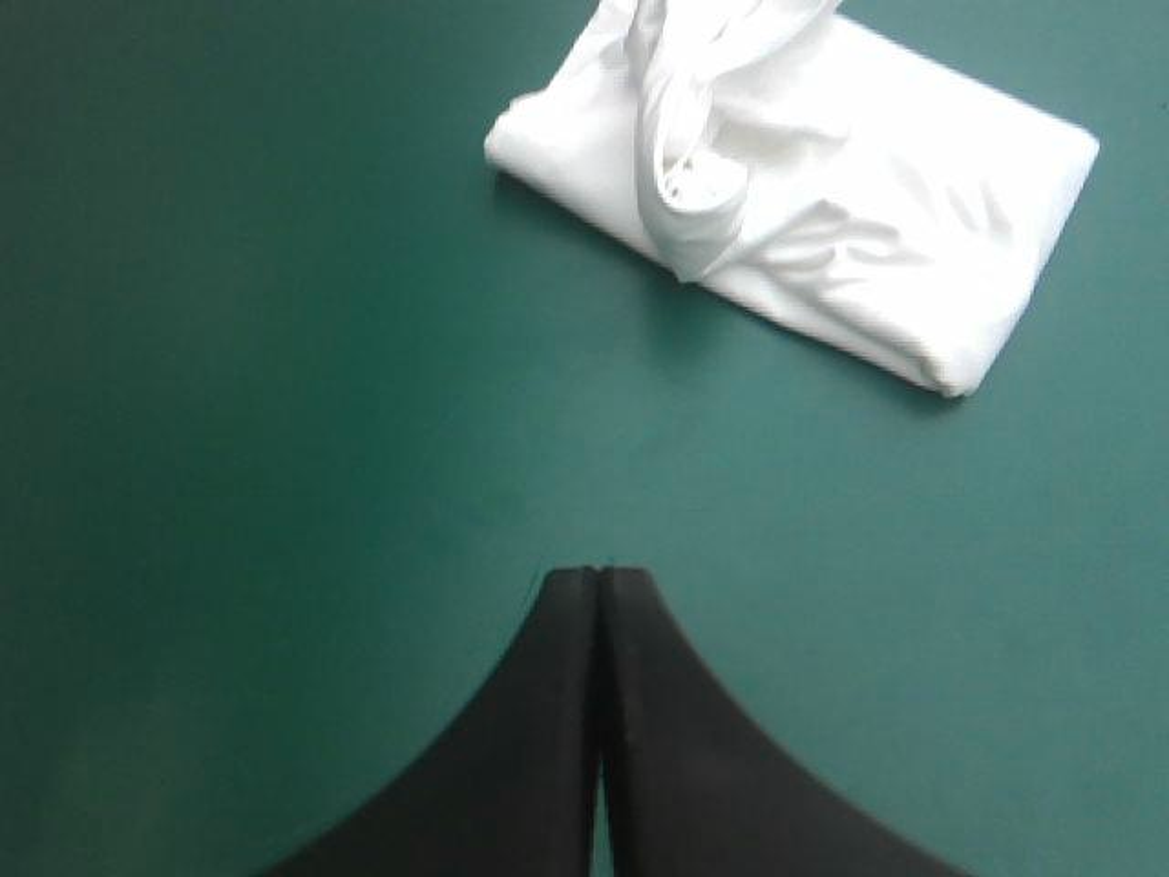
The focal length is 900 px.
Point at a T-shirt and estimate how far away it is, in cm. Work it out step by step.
Location: (859, 236)
Edges: (573, 42), (1034, 285)
Size in pixels = √((1034 - 573)² + (285 - 42)²) = 521 px
True size ≈ 27.0 cm
Depth = focal length × true size / size in pixels = 900 × 27.0 / 521 = 46.6 cm
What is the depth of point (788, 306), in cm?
43.8
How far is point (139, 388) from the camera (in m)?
0.461
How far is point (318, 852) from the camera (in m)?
0.062
